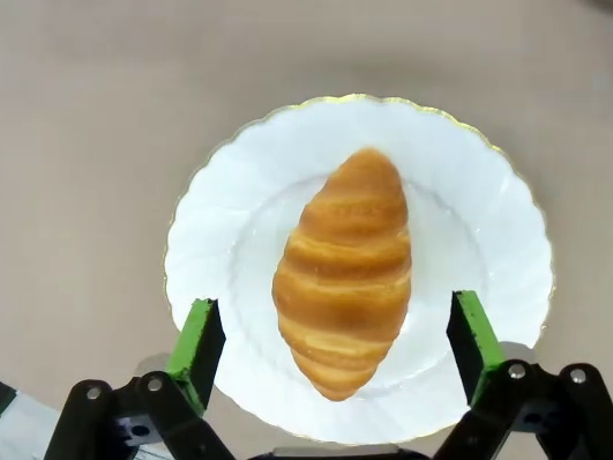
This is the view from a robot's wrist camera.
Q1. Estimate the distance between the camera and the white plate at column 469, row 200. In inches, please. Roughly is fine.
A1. 8 inches

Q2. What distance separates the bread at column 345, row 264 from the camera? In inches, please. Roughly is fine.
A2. 7 inches

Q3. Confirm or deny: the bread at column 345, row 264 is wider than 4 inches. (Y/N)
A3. N

